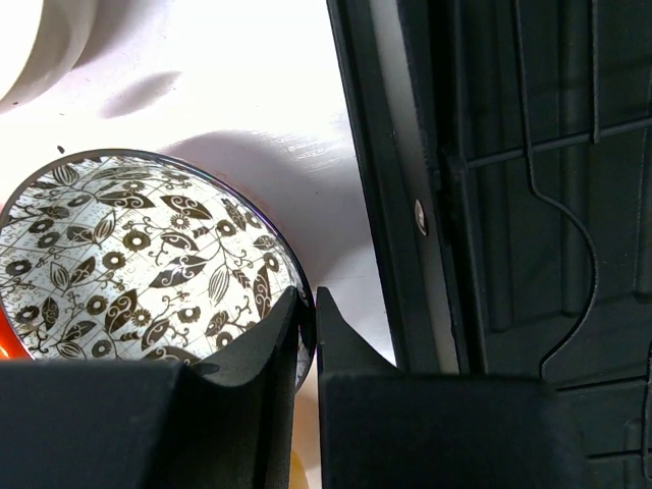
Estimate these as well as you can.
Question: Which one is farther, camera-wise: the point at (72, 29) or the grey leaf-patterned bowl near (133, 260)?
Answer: The grey leaf-patterned bowl near (133, 260).

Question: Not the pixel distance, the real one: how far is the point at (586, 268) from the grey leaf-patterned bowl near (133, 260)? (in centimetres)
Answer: About 18.6 centimetres.

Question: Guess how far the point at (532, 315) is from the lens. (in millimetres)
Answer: About 164 millimetres.

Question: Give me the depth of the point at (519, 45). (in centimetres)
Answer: About 12.5 centimetres.

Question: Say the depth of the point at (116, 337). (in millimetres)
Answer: About 169 millimetres.

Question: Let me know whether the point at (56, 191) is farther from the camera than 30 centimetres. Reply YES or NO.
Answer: NO.

